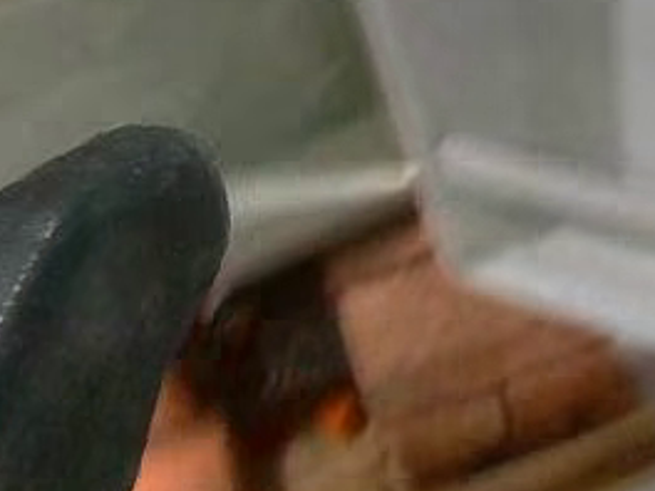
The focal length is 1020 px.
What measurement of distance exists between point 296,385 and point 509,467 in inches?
8.77

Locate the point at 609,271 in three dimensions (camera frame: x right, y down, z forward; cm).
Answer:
(16.5, 1.6, 58.5)

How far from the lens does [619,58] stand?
50.4 cm

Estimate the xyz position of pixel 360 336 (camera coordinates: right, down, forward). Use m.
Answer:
(0.028, 0.069, 0.805)

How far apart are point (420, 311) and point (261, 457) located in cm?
22.7

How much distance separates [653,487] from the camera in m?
0.847

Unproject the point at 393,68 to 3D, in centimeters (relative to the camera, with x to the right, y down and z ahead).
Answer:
(3.3, -8.9, 50.1)

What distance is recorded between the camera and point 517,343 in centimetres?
77.3

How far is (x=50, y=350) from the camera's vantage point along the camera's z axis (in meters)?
0.072

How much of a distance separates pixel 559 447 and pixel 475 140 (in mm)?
369

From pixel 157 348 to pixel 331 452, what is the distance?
846 mm

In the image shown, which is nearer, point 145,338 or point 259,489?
point 145,338

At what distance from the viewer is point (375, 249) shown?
82.2 cm

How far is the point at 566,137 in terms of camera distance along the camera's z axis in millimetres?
562

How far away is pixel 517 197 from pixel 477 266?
73mm

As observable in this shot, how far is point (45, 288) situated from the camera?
7.2 centimetres

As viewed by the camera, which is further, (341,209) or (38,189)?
(341,209)

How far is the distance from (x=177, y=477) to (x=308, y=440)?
0.380 ft

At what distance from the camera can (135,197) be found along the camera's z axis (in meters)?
0.086

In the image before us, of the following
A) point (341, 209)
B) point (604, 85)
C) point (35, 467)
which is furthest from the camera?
point (341, 209)

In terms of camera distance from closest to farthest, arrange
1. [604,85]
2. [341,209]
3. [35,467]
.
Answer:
[35,467]
[604,85]
[341,209]

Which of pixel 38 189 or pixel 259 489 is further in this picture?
pixel 259 489

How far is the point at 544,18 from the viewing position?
507 millimetres
